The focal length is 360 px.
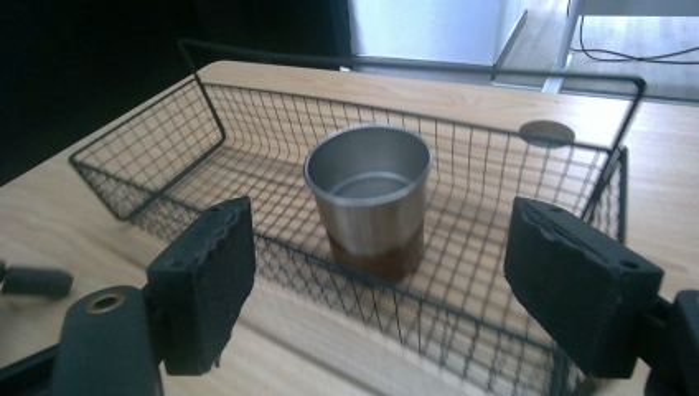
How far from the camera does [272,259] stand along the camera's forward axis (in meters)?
0.283

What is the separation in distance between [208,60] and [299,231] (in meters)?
1.366

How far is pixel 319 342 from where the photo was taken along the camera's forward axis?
0.747 ft

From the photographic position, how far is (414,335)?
0.221 meters

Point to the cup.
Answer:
[368, 193]

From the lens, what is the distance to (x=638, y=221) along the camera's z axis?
0.257m

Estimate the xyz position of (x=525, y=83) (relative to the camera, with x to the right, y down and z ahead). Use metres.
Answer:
(0.838, -0.543, 1.695)

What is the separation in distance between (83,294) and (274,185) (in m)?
0.180

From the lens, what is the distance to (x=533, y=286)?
0.083 m

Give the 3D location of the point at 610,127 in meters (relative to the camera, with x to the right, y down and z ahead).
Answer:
(0.256, -0.068, 0.348)

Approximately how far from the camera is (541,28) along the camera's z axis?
2143 mm

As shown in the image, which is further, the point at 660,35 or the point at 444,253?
the point at 660,35

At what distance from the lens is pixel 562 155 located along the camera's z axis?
32.6 centimetres

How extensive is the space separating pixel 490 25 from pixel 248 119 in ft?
5.182

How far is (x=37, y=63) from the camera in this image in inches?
38.10

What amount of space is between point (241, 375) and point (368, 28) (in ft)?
6.813

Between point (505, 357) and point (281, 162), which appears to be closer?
point (505, 357)

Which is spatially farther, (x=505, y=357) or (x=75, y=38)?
(x=75, y=38)
